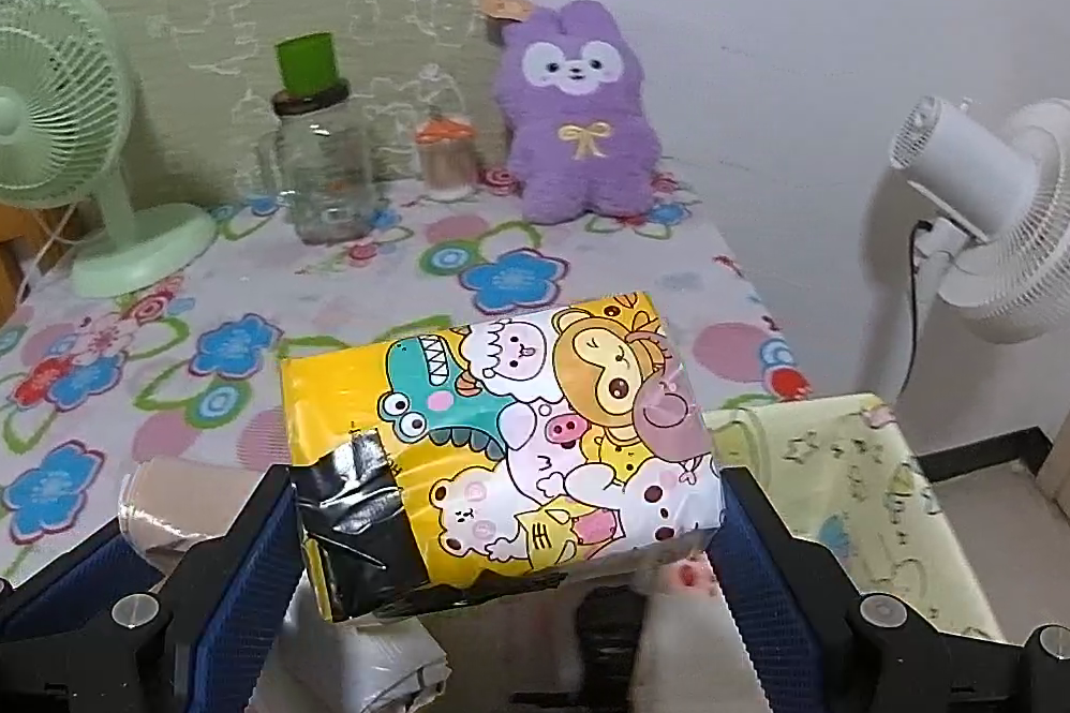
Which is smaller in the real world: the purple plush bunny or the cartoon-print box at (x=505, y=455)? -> cartoon-print box
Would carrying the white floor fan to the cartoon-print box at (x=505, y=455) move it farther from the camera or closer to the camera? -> closer
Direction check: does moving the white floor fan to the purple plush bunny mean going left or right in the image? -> left
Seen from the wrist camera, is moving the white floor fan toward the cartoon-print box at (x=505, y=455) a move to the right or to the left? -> left
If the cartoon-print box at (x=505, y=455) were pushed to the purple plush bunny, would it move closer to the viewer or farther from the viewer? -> farther
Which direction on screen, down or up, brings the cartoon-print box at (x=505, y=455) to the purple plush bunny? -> up
